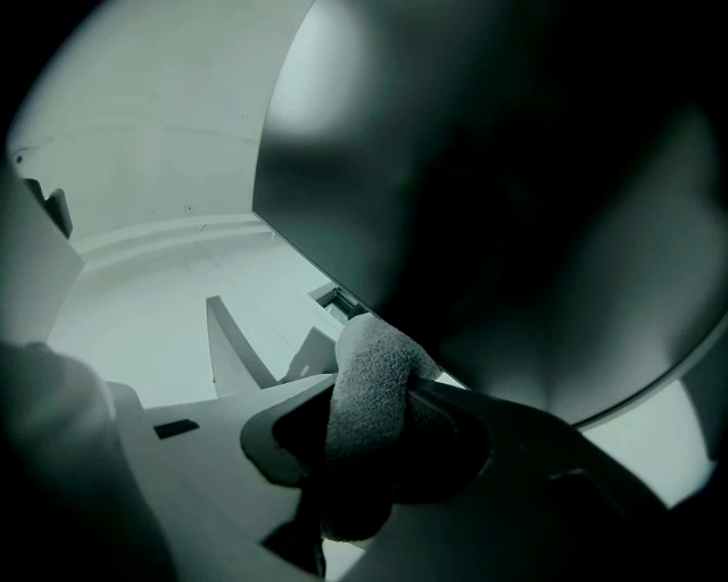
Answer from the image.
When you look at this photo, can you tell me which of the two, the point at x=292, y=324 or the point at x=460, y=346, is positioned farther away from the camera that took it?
point at x=292, y=324
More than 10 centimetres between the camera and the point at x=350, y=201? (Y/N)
N
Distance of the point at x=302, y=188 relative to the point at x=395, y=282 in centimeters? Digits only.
7.1
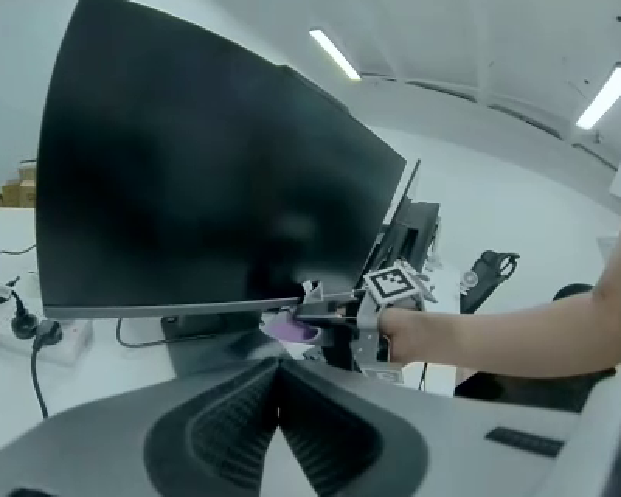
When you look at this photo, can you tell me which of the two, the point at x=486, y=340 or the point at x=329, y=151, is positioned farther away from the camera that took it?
point at x=329, y=151
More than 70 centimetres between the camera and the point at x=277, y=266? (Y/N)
N
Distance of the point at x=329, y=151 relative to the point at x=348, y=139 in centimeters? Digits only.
4.2
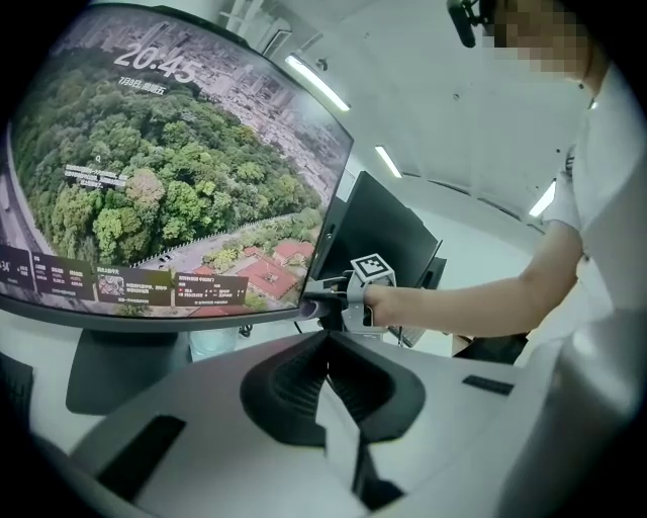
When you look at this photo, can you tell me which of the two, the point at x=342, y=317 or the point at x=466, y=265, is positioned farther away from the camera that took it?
point at x=466, y=265
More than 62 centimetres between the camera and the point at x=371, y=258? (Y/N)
N
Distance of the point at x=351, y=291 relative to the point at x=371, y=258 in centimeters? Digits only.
9.5
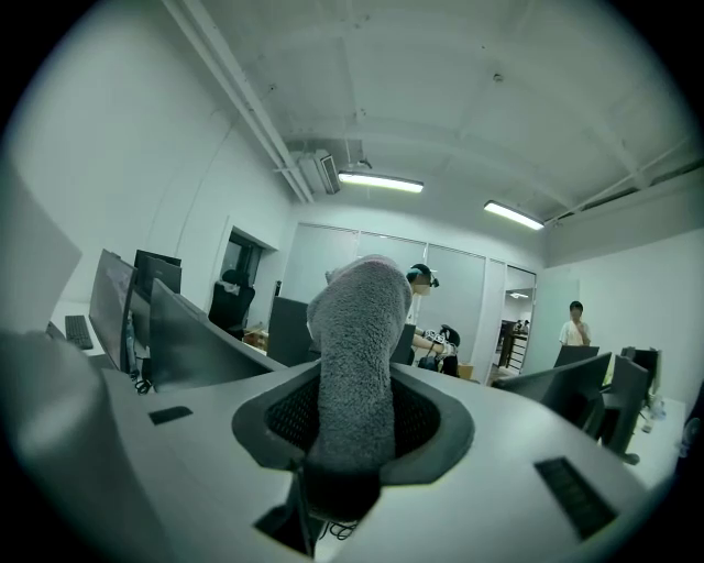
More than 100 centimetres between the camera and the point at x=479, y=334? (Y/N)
Y
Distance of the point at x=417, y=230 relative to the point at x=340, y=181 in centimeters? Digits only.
168.6
